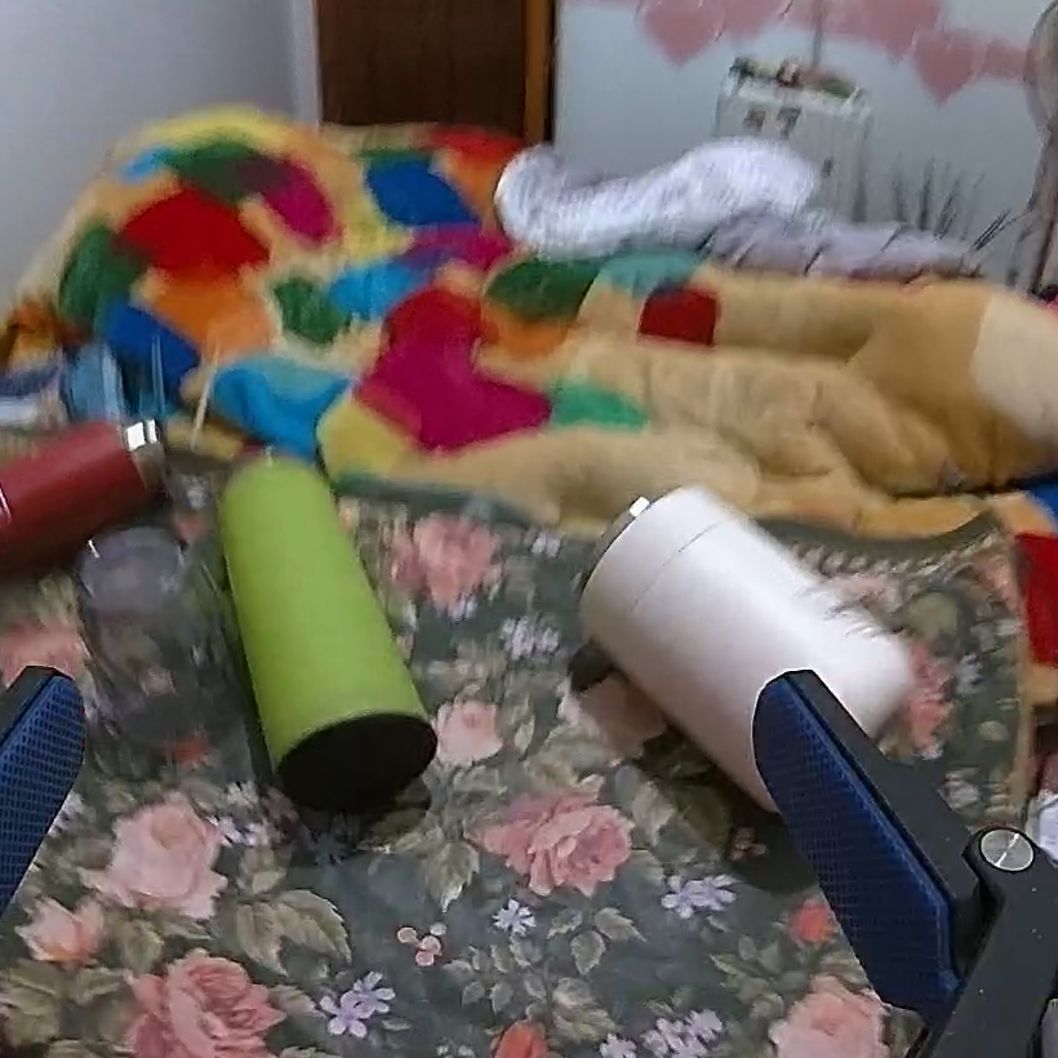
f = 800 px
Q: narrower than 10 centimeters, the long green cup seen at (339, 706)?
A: Yes
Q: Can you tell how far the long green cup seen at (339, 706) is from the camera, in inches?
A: 11.2 inches
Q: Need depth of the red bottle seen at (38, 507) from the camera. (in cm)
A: 41.5 centimeters
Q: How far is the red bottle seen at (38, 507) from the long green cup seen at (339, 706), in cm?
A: 23.5 centimeters
